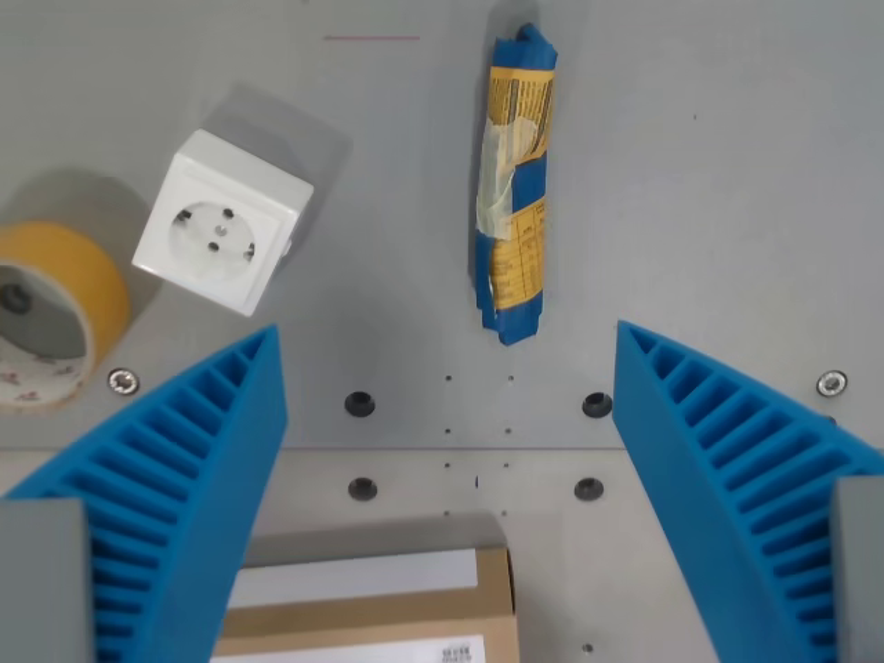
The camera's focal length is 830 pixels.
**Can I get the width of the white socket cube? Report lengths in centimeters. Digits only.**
6.3

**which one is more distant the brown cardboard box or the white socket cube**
brown cardboard box

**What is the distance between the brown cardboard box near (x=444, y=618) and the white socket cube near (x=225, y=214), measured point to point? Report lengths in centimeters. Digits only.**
25.9

